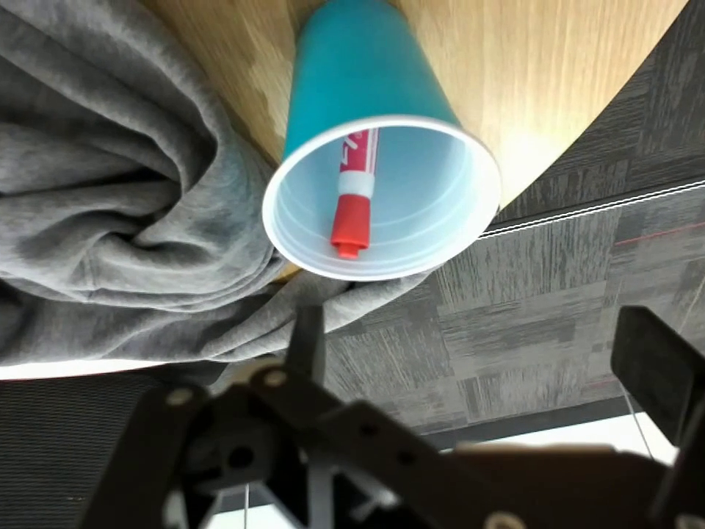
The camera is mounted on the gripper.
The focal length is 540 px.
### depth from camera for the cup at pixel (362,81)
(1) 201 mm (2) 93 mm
(1)

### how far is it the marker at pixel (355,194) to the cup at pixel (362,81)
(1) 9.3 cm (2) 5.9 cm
(2)

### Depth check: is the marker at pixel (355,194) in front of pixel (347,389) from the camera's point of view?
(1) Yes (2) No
(1)

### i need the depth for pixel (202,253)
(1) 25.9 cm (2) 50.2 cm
(1)

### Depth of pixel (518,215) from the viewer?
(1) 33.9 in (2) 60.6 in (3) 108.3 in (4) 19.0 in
(2)

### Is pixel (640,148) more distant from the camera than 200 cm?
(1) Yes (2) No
(2)

